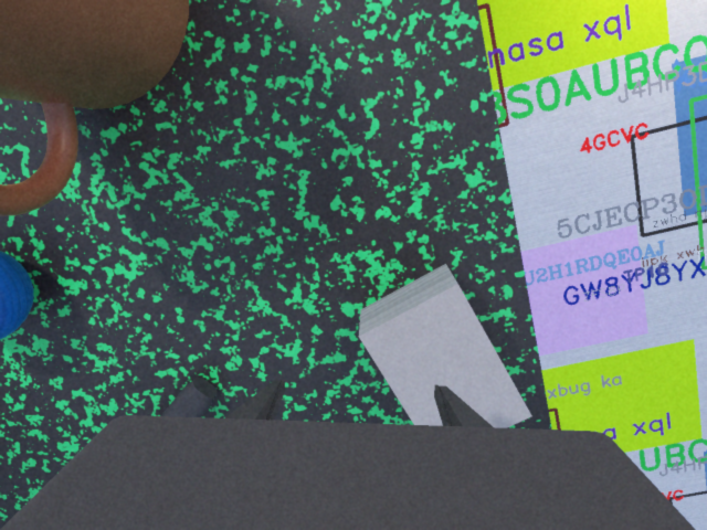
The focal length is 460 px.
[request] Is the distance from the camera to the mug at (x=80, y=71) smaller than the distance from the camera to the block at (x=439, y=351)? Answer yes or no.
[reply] Yes.
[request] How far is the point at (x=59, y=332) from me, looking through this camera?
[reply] ~8.6 in.
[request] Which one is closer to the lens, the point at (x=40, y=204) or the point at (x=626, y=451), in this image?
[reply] The point at (x=40, y=204).
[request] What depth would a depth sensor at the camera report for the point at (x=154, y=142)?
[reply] ~7.6 in.
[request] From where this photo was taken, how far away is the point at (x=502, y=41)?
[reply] ~7.0 in.
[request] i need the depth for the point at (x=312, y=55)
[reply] ~7.1 in.
